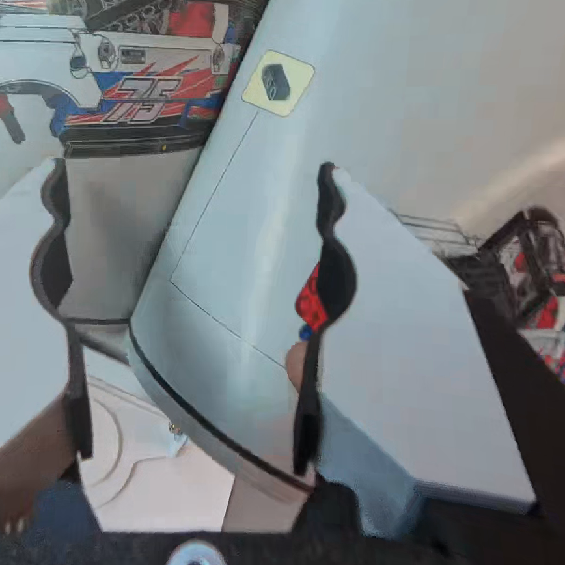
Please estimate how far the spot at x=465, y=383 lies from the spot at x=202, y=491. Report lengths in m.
About 0.334 meters, straight-line.
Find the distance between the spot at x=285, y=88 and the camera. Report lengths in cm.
Its depth is about 17.7 centimeters.
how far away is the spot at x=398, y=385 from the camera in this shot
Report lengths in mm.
Approximately 79 millimeters.
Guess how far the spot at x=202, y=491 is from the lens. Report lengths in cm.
Maybe 37.9 centimeters.
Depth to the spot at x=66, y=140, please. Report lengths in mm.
164 millimeters, roughly.
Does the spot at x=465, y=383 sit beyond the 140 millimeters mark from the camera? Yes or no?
No
